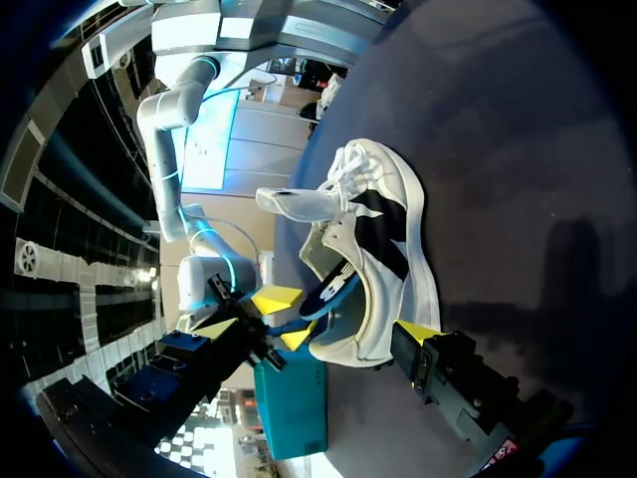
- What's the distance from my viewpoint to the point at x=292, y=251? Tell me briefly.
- About 748 mm.
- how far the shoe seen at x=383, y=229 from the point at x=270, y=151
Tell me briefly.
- Estimated: 2589 mm.
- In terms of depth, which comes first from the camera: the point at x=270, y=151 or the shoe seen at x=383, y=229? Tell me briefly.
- Going with the shoe seen at x=383, y=229.
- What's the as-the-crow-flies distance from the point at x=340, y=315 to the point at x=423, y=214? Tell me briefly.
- Close to 141 mm.
